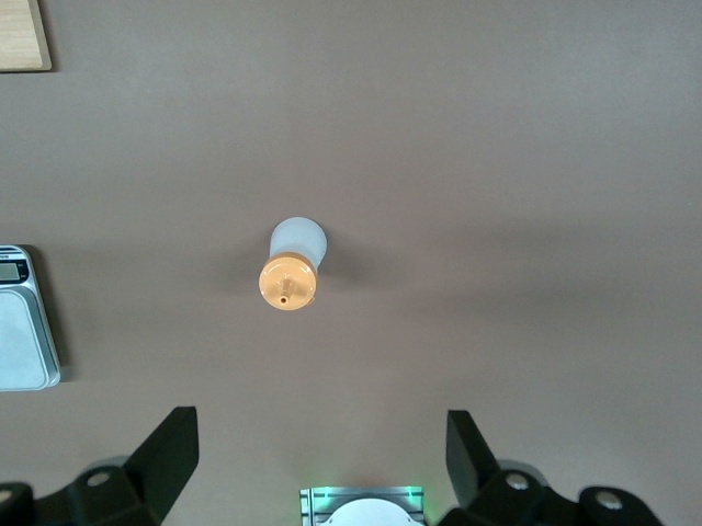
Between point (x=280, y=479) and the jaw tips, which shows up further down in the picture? point (x=280, y=479)
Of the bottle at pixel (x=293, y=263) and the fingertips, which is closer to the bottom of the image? the fingertips
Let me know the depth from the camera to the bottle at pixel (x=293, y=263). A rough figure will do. 15 inches
